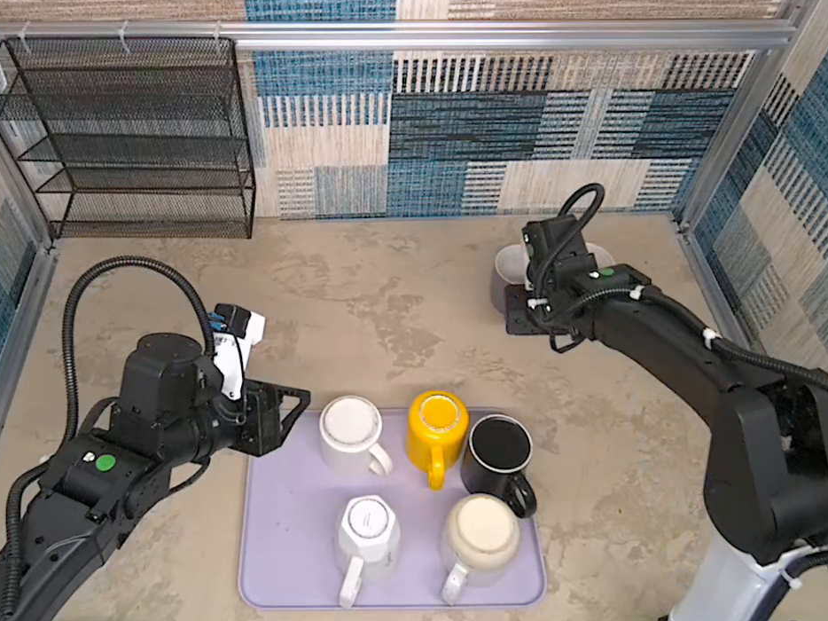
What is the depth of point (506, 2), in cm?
95.7
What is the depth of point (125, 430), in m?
0.579
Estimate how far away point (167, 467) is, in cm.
56.7
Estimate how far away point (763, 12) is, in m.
0.973
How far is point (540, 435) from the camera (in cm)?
96.9
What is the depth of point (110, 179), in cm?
119.4
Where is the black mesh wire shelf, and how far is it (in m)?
(114, 137), 1.126 m
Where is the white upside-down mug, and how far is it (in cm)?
(349, 428), 88.6 cm
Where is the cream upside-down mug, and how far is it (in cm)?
(482, 530), 78.8 cm
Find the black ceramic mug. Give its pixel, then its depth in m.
(499, 446), 0.848 m
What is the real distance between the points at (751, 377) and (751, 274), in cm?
67.2
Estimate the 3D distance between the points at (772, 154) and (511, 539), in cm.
73.0
